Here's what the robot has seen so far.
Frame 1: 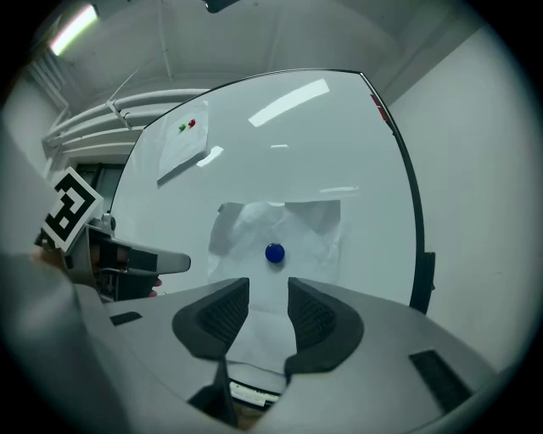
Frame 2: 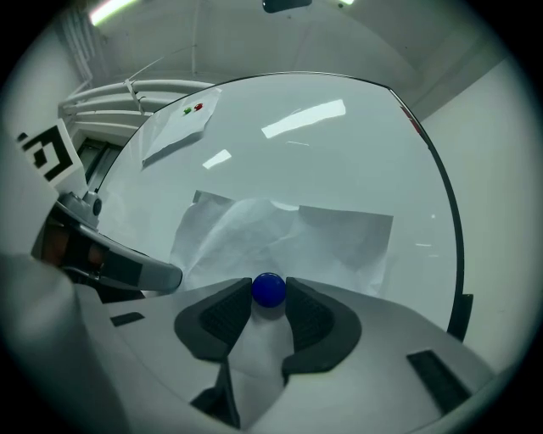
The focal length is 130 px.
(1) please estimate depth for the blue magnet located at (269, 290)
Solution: 107 mm
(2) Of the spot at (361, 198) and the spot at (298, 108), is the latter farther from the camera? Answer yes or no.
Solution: yes
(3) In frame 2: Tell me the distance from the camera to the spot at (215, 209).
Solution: 141 mm
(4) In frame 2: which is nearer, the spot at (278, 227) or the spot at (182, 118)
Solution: the spot at (278, 227)
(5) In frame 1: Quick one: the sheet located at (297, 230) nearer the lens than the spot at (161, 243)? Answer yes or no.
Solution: yes
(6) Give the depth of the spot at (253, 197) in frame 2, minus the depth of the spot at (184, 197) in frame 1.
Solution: -124 mm
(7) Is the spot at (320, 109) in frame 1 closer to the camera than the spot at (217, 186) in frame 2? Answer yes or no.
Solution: no
